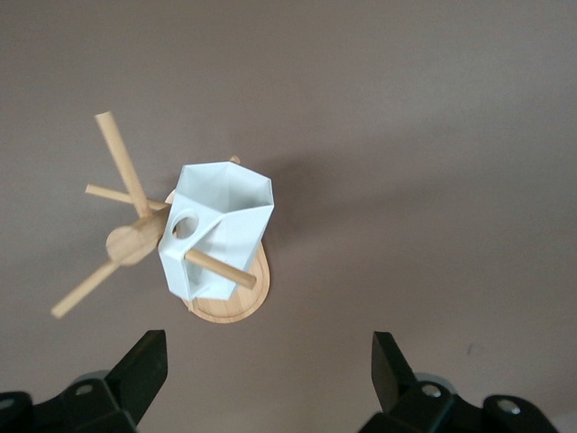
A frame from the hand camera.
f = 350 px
the surface at (152, 44) distance to camera (cm) = 47
shallower of the surface at (557, 370) and the surface at (326, 67) = surface at (326, 67)
estimated 3D distance, the surface at (404, 115) to the surface at (46, 67) (cm) = 49
the surface at (421, 265) camera distance (cm) = 55
distance from camera to the surface at (270, 45) (cm) = 48
measured depth of the surface at (46, 67) (cm) = 46
d(the surface at (326, 67), the surface at (557, 370)) (cm) = 64
the surface at (404, 115) distance from lens (cm) = 51
